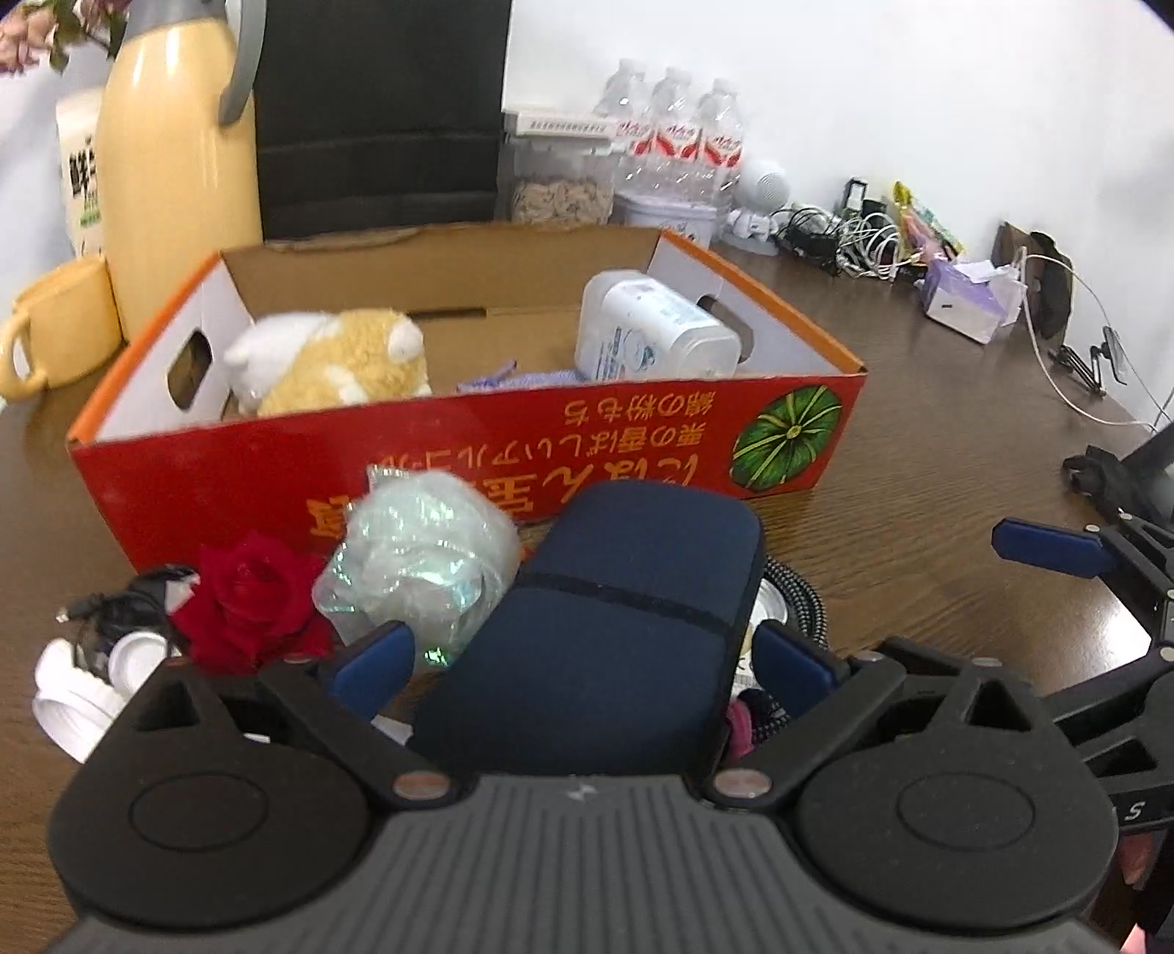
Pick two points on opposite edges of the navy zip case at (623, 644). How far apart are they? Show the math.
True size ≈ 6.6 cm
Edges: (494, 610), (734, 673)
Size in pixels = sqrt((734 - 494)^2 + (673 - 610)^2) = 248 px
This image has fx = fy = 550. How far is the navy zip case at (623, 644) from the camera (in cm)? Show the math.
Depth = focal length * true size / size in pixels = 550 * 6.6 / 248 = 14.6 cm
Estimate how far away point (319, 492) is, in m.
0.173
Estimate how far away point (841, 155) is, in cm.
66.1
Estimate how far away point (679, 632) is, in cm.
13.8
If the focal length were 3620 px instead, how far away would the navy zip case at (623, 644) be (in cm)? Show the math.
Depth = focal length * true size / size in pixels = 3620 * 6.6 / 248 = 96.3 cm
